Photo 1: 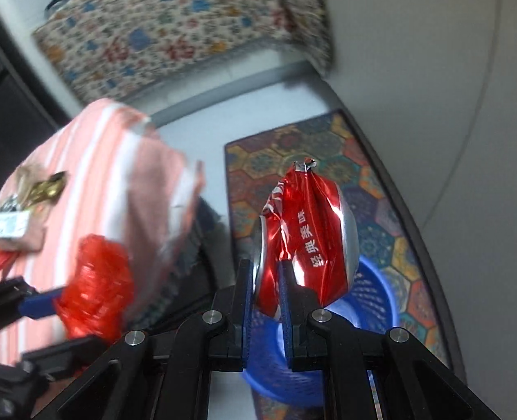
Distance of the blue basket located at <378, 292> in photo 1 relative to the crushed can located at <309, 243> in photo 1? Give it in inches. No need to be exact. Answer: 12 in
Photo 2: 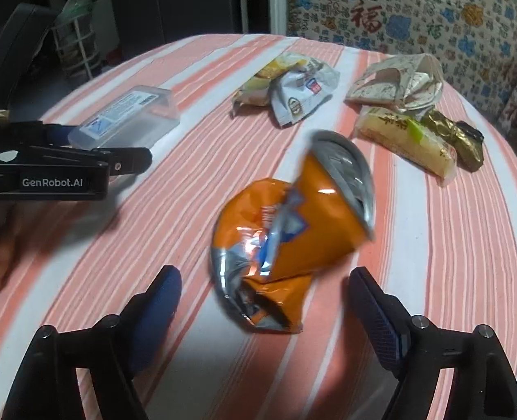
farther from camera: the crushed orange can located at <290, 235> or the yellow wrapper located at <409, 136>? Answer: the yellow wrapper
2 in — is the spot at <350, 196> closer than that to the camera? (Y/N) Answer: N
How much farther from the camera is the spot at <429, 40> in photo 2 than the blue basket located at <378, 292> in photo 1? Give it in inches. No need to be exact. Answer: 10 in
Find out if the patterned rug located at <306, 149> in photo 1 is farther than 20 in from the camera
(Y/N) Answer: Y
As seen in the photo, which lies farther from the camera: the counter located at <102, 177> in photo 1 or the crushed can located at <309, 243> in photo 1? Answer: the counter
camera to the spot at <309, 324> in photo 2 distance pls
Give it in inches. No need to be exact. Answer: 4 in
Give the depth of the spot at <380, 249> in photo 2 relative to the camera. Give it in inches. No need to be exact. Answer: 5 in
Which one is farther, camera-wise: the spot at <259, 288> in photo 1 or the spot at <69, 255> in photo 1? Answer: the spot at <69, 255> in photo 1
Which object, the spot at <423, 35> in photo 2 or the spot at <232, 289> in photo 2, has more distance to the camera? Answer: the spot at <423, 35> in photo 2
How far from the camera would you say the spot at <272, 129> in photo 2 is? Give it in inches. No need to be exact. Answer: 8 in
